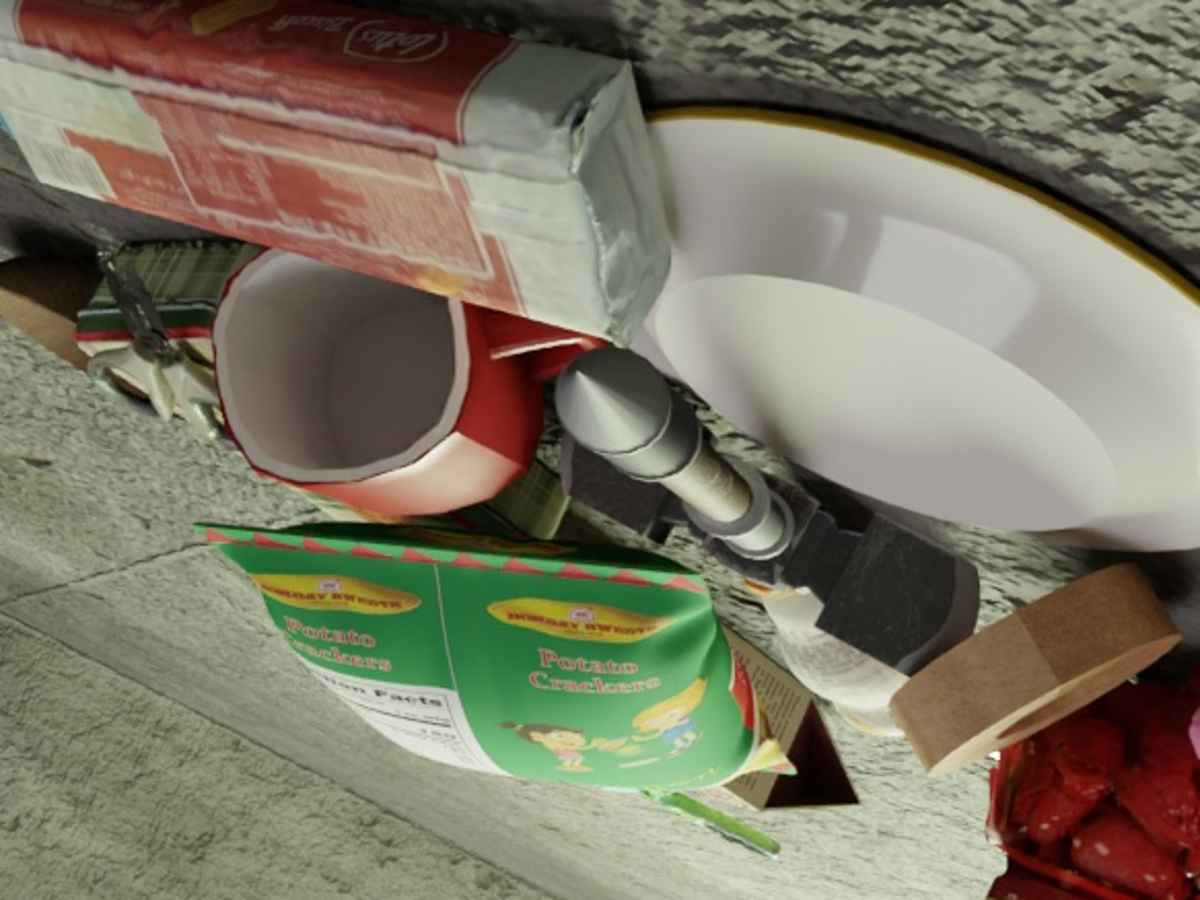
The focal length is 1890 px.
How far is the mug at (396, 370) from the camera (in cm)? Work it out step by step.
Endpoints: (212, 339), (544, 432)
Real span ≈ 11.2 cm
Span in the image = √((544 - 212)² + (432 - 339)²) = 345 px
Distance from the camera = focal length · real span / span in the image = 1890 · 11.2 / 345 = 61.4 cm
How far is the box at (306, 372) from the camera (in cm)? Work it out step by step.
Endpoints: (77, 344), (556, 482)
Real span ≈ 21.4 cm
Span in the image = √((556 - 77)² + (482 - 344)²) = 498 px
Distance from the camera = focal length · real span / span in the image = 1890 · 21.4 / 498 = 81.2 cm
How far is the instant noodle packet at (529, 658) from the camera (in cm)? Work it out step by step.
Endpoints: (203, 529), (782, 760)
Real span ≈ 26.1 cm
Span in the image = √((782 - 203)² + (760 - 529)²) = 623 px
Distance from the camera = focal length · real span / span in the image = 1890 · 26.1 / 623 = 79.2 cm
